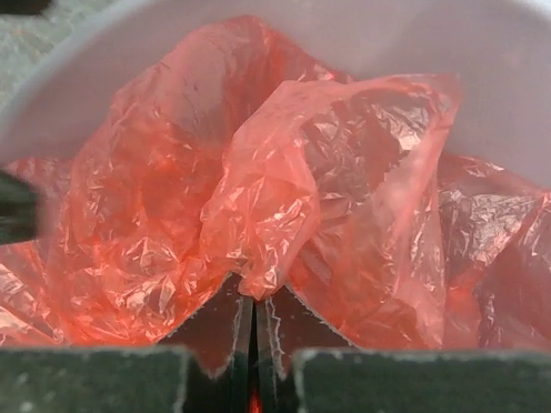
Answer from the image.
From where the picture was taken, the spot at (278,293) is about 10.6 cm away.
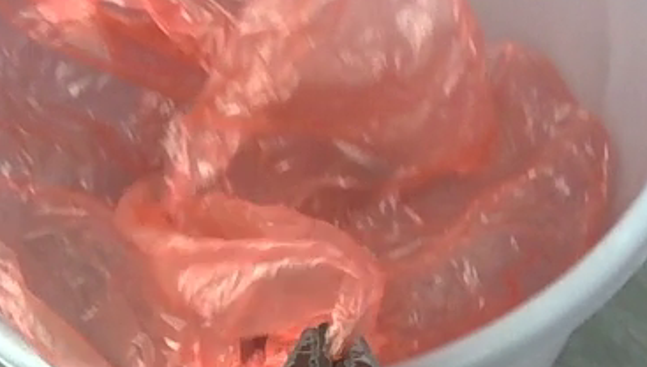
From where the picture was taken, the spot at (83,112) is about 23.6 cm away.
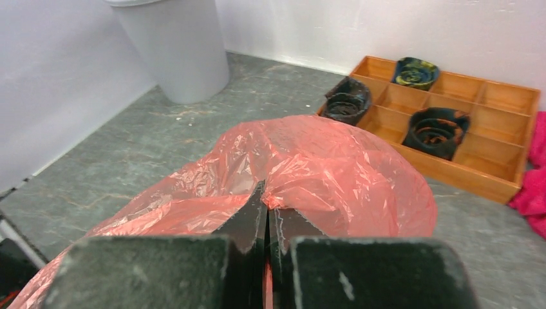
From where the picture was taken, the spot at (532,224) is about 39.8 cm away.
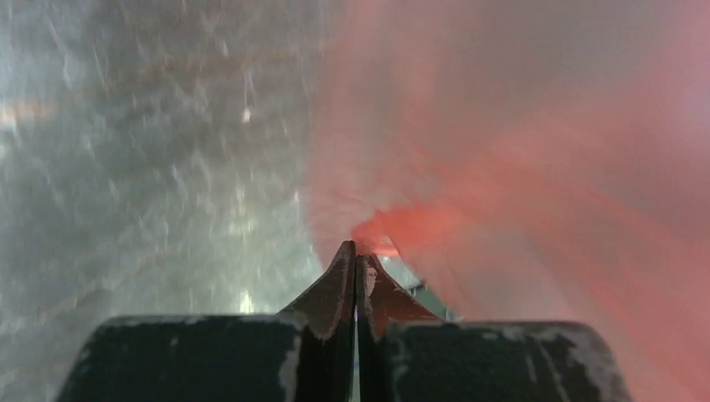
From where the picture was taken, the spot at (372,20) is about 21.1 cm away.
